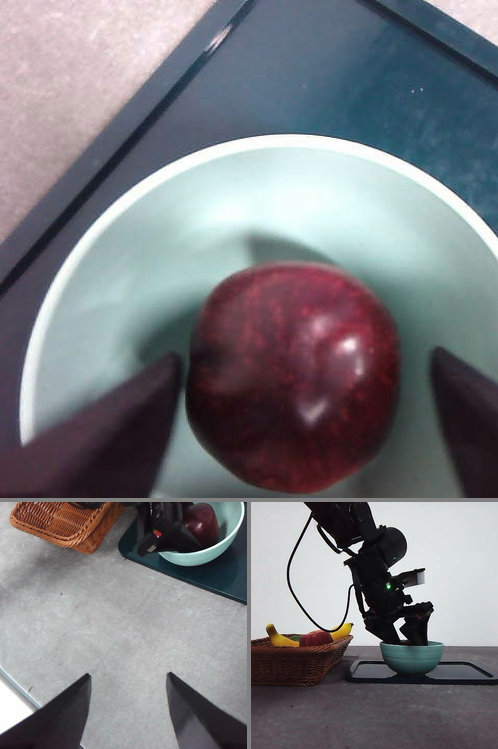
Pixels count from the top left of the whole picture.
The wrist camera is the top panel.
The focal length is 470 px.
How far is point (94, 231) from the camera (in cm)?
11.8
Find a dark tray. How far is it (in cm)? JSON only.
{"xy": [383, 83], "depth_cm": 18.9}
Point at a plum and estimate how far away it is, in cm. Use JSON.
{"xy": [295, 414], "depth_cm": 10.3}
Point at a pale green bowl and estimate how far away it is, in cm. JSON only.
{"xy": [280, 208], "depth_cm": 15.0}
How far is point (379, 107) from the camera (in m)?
0.19
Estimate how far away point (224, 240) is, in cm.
15.6
